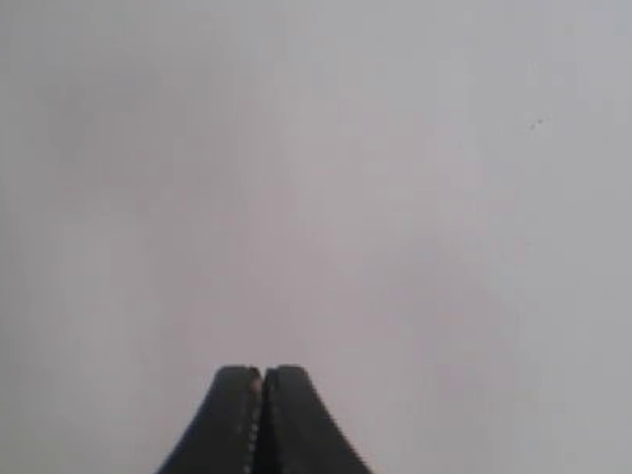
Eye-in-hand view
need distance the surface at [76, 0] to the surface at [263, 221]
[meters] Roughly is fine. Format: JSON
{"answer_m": 0.32}
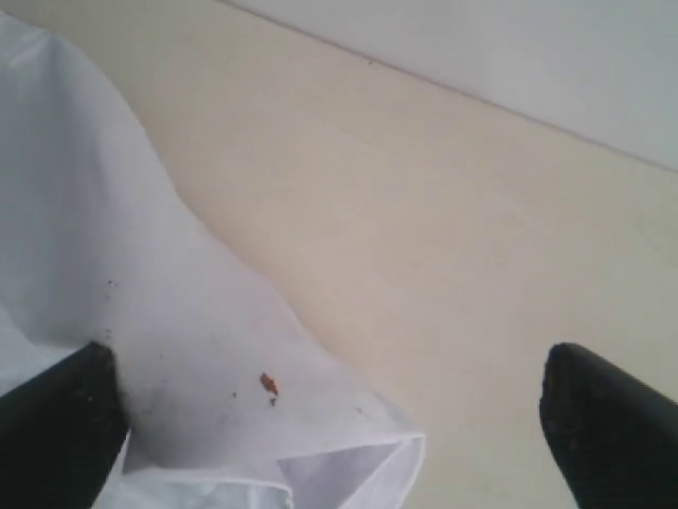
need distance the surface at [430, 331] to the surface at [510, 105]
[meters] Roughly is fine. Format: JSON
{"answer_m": 0.13}
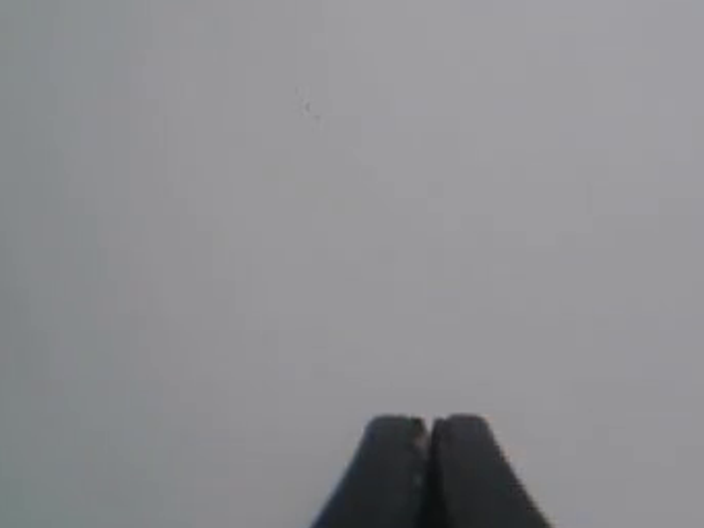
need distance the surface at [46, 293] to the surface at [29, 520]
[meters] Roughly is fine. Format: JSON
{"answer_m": 0.16}
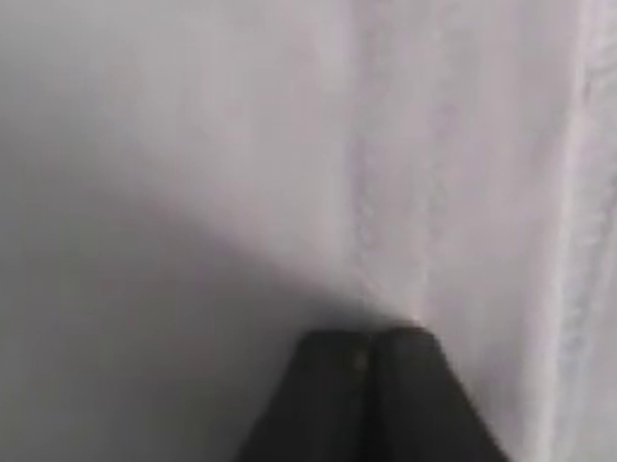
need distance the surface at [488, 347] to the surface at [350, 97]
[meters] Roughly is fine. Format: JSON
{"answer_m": 0.03}
